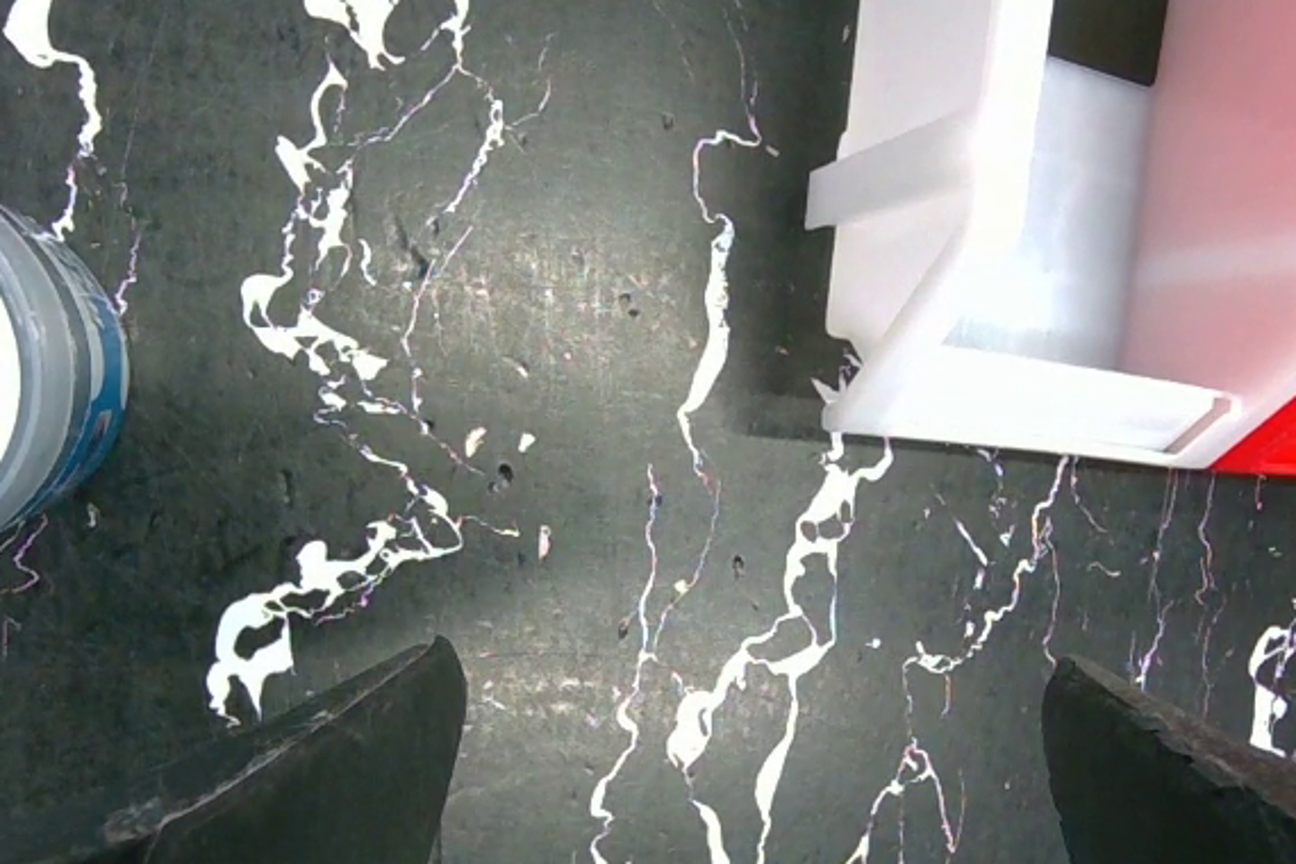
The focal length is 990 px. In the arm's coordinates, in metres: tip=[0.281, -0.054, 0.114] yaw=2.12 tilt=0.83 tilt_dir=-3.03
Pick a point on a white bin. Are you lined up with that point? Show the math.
White bin: at (1115, 258)
Going straight down, the gripper lands at: (575, 565)
Offset right in the image ≈ 0.164 m
Offset up in the image ≈ 0.082 m
Image right, in the arm's axes = (cos(yaw), sin(yaw)) = (cos(2.12), sin(2.12)) = (-0.522, 0.853)
Image up, in the arm's axes = (-sin(yaw), cos(yaw)) = (-0.853, -0.522)
Move = offset right × image right + offset up × image up = 0.164 × (-0.522, 0.853) + 0.082 × (-0.853, -0.522) = (-0.156, 0.097) m
Goal = tip + move = (0.281, -0.054) + (-0.156, 0.097) = (0.125, 0.043) m
Distance to move = √((-0.156)² + 0.097²) = 0.184 m
Lined up (within 0.02 m)? 0.184 ≥ 0.02, so no
